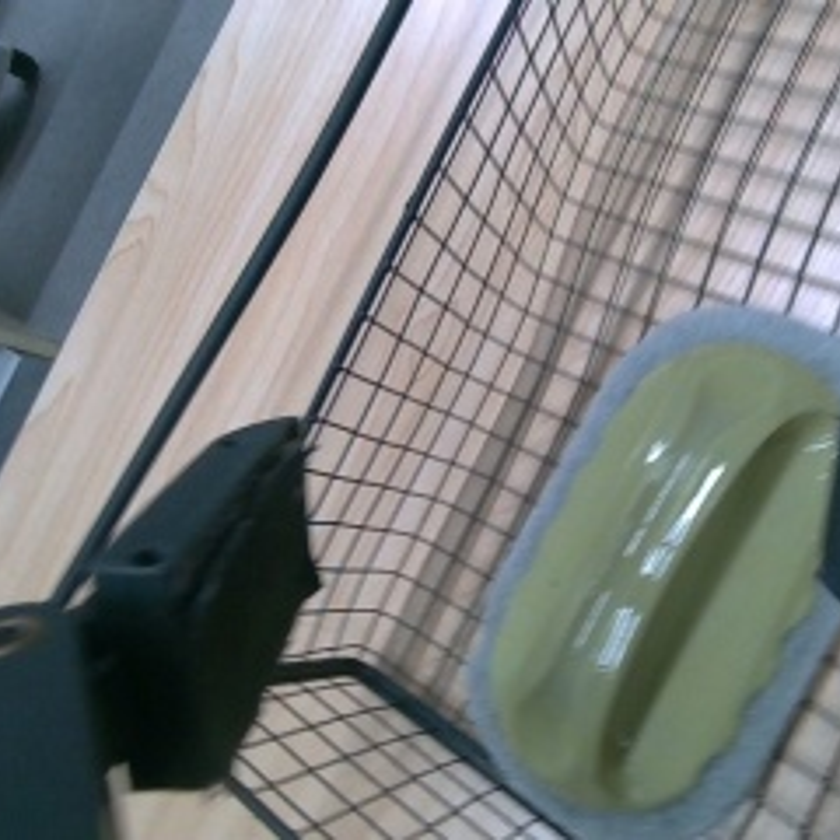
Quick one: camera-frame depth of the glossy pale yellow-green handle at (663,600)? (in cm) 16.7 centimeters.
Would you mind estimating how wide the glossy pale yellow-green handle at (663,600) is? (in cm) 5.8 centimeters.
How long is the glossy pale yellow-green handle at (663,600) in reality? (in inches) 4.5 inches.
